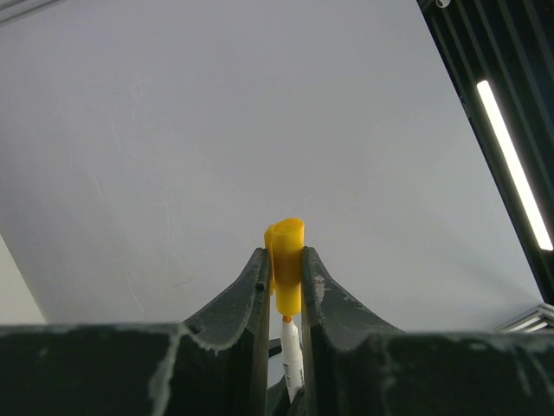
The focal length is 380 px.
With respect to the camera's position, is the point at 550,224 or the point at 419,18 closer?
the point at 419,18

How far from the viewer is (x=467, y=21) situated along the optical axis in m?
2.257

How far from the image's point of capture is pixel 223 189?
0.775m

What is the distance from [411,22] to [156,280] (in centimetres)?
76.4

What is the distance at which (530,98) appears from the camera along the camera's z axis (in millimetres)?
2118

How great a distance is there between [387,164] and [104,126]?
1.923ft

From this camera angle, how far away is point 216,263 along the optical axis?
0.778 m

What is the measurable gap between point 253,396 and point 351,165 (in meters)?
0.743

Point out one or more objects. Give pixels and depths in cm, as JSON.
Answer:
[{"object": "yellow marker cap", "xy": [286, 260], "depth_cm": 14.0}]

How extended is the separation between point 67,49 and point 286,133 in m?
0.463

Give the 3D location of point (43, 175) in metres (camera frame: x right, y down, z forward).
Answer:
(-0.462, -0.064, 0.753)

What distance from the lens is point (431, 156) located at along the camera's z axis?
0.797 meters

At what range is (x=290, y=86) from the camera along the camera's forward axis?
776 mm

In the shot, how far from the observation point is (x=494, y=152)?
2558 mm

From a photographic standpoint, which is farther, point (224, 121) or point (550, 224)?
point (550, 224)

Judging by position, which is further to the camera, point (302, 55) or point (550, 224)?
point (550, 224)

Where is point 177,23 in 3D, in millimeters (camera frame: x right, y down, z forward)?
(-200, -371, 760)

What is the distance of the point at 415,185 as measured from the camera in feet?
2.613
